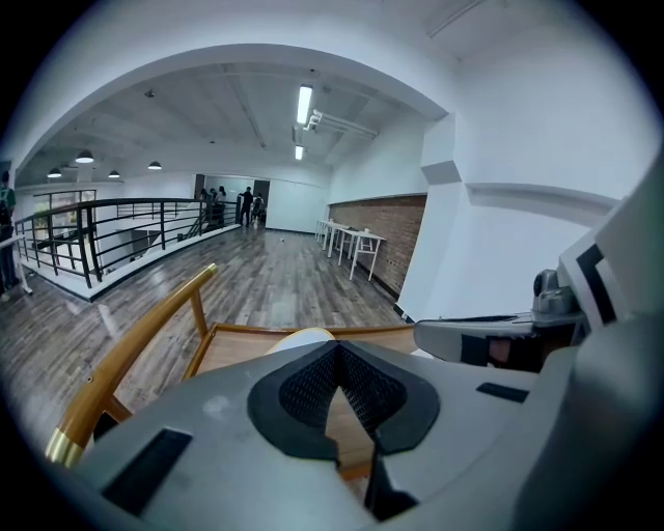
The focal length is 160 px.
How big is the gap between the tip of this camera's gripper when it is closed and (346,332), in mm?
296

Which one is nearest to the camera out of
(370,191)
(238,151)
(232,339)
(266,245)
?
(232,339)

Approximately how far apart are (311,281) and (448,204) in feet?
6.16

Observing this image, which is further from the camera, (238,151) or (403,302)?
(238,151)

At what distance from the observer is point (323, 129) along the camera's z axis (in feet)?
10.30

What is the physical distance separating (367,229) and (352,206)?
126.2 cm

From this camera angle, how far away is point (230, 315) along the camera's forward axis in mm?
1218

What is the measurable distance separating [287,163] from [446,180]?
5.41 metres

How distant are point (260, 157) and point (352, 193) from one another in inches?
151.03

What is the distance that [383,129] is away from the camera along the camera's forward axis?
7.802ft

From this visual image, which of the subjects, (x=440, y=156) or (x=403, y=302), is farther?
(x=403, y=302)

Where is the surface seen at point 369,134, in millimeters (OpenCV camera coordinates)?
(690, -2698, 2635)

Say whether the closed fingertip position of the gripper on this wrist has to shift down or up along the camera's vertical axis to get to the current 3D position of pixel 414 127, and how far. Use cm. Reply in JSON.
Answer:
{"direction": "up", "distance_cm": 200.4}

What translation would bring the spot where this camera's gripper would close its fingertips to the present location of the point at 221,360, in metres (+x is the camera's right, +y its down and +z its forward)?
(-0.224, 0.126, 0.121)

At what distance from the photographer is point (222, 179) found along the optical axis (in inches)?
186.93

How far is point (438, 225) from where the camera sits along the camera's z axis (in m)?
1.32

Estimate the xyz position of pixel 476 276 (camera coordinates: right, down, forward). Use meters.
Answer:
(1.196, 0.092, 1.076)

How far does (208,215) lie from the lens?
3986 millimetres

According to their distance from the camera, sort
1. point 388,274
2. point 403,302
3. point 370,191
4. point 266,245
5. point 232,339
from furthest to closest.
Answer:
point 266,245 → point 370,191 → point 388,274 → point 403,302 → point 232,339

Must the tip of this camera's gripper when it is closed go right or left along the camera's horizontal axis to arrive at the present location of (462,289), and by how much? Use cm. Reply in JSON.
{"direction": "right", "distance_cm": 113.9}

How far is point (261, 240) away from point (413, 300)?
158.70 inches

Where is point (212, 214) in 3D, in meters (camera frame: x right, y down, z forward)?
(-3.908, -1.629, 4.081)

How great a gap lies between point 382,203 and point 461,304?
2.05 meters

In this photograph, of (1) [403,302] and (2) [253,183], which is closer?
(1) [403,302]

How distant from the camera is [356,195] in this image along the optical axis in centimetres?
338.5

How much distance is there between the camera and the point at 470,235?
1151 millimetres

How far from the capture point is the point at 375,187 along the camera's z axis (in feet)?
8.66
